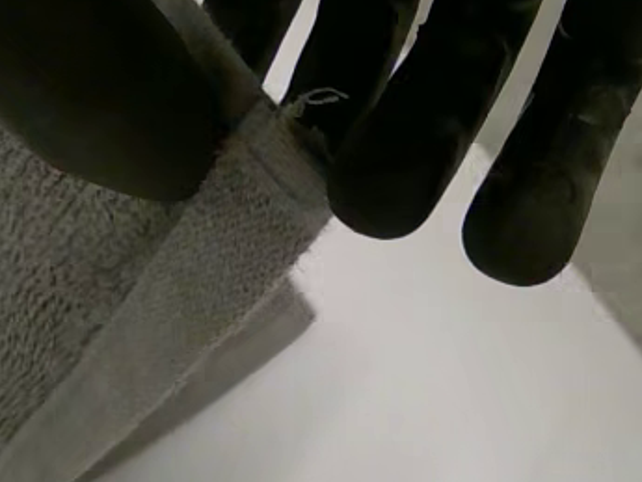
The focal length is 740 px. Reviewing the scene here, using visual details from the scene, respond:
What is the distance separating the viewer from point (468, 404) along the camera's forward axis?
0.493 meters

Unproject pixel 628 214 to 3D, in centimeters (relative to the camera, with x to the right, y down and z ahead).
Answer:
(27.7, -2.3, 67.6)

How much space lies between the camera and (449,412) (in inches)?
18.73

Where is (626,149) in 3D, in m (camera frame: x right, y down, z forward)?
(0.268, -0.080, 0.662)

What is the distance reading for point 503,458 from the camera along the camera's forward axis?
1.581ft

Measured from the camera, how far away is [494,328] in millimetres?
567

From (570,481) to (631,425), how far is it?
0.127m

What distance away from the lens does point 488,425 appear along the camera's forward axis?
493 millimetres

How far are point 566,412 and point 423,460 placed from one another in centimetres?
17.8

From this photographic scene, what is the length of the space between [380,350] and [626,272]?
1.087ft

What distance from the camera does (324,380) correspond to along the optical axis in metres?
0.422

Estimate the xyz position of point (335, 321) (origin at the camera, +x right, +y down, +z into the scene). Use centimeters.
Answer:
(0.9, 5.0, 45.6)

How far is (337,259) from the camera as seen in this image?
0.492m

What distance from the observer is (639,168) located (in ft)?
2.169

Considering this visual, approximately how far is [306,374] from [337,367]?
0.028m

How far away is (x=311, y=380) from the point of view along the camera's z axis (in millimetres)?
415
